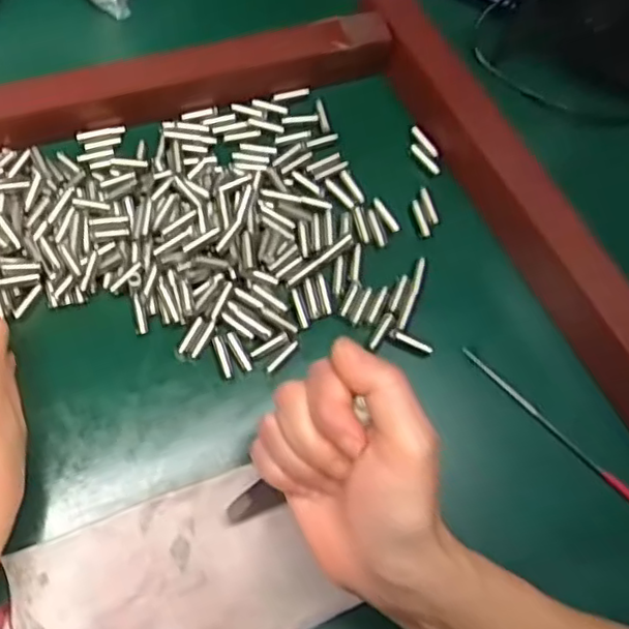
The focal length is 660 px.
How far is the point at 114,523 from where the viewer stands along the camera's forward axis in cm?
33.8

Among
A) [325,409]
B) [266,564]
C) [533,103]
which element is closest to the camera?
[325,409]

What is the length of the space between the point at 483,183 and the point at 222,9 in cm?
30.1

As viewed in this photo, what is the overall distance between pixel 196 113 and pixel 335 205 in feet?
0.374

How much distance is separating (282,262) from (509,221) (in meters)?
0.134

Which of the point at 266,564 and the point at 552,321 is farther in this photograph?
the point at 552,321

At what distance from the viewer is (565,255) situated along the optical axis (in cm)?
40.4

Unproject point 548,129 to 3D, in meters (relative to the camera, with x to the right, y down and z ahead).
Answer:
(0.153, -0.131, 0.508)

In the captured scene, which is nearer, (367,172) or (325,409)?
(325,409)

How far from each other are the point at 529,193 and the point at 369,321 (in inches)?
4.47

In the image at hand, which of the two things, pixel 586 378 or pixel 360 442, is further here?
pixel 586 378

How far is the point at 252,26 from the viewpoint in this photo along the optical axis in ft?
1.916

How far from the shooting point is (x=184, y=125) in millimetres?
426

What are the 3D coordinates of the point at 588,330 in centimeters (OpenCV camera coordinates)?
(14.0, 0.7, 41.2)

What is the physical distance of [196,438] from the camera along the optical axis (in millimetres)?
371

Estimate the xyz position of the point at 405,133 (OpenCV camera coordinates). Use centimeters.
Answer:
(5.4, -12.3, 46.7)

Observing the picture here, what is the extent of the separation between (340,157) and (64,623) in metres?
0.320

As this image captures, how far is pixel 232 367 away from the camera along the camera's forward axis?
38.4 centimetres

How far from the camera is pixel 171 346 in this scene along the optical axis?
0.386 meters

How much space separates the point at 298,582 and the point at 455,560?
96 mm

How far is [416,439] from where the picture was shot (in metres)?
0.277

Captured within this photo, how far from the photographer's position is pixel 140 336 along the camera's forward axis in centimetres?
38.0

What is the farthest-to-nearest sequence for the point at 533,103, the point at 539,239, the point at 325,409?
1. the point at 533,103
2. the point at 539,239
3. the point at 325,409
